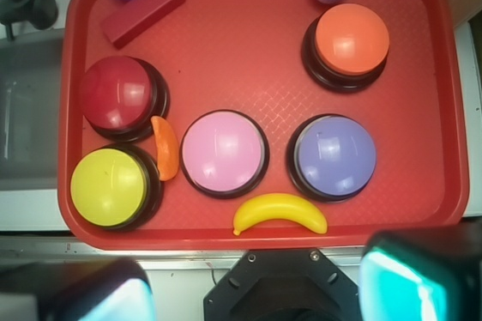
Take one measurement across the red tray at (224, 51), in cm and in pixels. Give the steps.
Real span ~ 41.3 cm
Edges: (61, 106), (461, 106)
Span in the image = 461 - 61 = 400 px
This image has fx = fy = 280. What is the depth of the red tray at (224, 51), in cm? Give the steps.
Distance = focal length * real span / span in the image = 280 * 41.3 / 400 = 28.9 cm
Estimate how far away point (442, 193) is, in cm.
29.0
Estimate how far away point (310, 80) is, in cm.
29.6
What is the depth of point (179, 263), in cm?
28.0
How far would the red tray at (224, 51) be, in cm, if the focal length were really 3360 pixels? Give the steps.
Distance = focal length * real span / span in the image = 3360 * 41.3 / 400 = 346.9 cm
